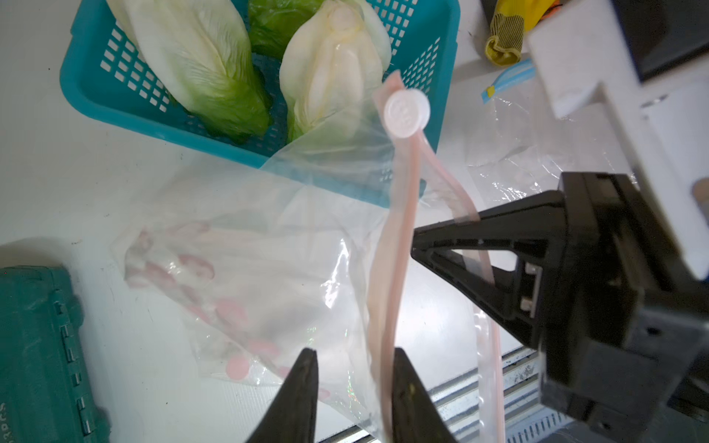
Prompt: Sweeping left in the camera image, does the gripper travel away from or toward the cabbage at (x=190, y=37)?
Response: toward

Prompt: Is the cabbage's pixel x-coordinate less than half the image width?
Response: yes

